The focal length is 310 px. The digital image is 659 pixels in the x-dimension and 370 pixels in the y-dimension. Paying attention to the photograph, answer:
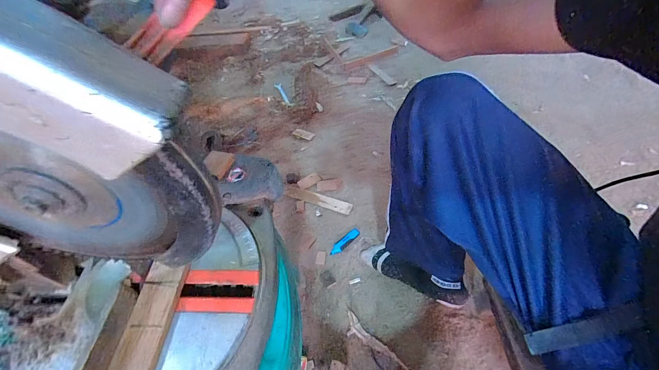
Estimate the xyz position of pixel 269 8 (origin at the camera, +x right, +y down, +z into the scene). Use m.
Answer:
(-0.359, -1.058, 1.847)

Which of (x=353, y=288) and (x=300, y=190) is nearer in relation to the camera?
(x=353, y=288)

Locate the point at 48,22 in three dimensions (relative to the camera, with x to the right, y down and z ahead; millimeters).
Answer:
(-105, -61, 115)

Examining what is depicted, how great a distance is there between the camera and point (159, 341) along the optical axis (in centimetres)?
26.4

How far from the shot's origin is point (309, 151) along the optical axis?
108.1 centimetres

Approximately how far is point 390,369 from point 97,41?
2.315 ft

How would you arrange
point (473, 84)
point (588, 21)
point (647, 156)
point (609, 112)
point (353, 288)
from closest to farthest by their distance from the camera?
1. point (588, 21)
2. point (473, 84)
3. point (353, 288)
4. point (647, 156)
5. point (609, 112)

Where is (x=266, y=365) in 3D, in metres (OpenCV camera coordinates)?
(-0.060, 0.172, 0.293)

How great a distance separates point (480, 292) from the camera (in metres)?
0.711

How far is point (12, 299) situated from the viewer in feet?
0.947

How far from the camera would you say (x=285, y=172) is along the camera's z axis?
1.000 m

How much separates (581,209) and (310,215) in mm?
629

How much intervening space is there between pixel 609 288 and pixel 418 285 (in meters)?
0.376

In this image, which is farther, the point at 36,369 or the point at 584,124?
the point at 584,124

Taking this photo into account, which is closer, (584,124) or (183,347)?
(183,347)

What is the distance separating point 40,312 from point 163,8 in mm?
300

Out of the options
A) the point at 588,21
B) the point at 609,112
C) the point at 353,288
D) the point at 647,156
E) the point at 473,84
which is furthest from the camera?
the point at 609,112

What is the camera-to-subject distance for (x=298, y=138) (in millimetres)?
1125

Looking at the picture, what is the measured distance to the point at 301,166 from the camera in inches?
40.31

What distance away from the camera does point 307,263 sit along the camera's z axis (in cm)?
80.2

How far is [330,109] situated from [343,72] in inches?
9.95

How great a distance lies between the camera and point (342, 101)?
126.6 cm
